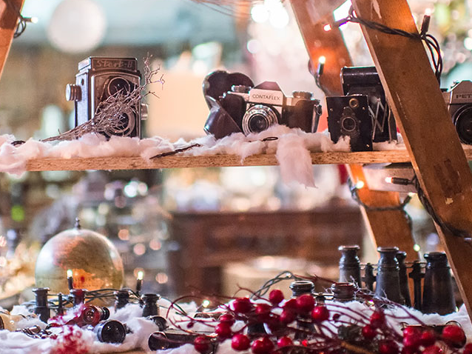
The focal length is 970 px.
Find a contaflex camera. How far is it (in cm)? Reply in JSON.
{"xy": [255, 106], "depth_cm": 191.4}
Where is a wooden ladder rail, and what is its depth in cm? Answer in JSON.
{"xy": [331, 83], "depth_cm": 215.3}
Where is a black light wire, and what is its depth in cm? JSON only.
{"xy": [470, 242], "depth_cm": 168.7}
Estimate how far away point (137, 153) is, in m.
1.76
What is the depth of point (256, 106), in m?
1.91
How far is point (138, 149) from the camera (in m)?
1.77
